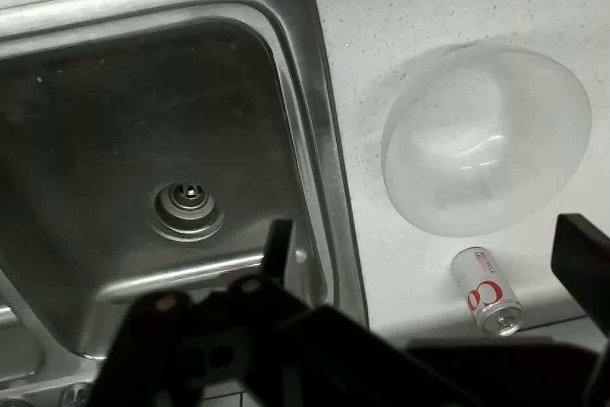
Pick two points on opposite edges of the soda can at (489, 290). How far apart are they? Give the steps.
Actual size ≈ 5.6 cm
Opposite edges: (467, 303), (506, 281)
Apparent size = √((506 - 467)² + (303 - 281)²) = 45 px
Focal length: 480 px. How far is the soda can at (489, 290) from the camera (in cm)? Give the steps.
Depth = focal length × actual size / apparent size = 480 × 5.6 / 45 = 59.7 cm
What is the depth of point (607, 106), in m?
0.543
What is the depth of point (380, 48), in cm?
46.7
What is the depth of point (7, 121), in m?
0.560
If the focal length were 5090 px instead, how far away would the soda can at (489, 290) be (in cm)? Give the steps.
Depth = focal length × actual size / apparent size = 5090 × 5.6 / 45 = 633.4 cm
